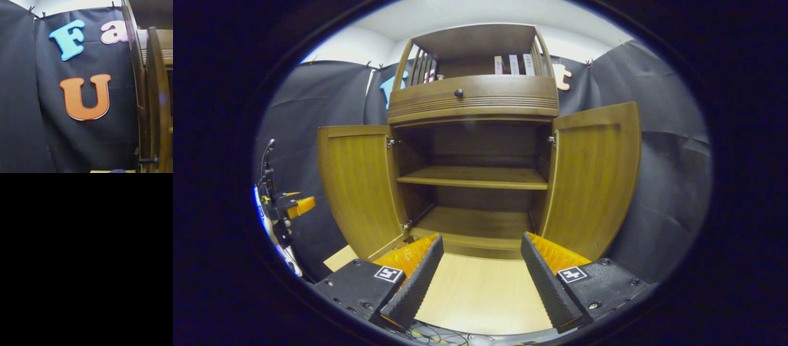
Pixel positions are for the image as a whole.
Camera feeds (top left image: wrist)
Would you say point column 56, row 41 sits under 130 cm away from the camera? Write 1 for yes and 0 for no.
1

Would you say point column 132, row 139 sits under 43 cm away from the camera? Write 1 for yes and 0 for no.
0

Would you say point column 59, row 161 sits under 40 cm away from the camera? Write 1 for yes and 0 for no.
0

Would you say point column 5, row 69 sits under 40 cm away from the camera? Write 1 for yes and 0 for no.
0

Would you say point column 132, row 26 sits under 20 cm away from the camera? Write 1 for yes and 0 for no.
0

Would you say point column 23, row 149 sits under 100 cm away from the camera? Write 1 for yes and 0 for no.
1

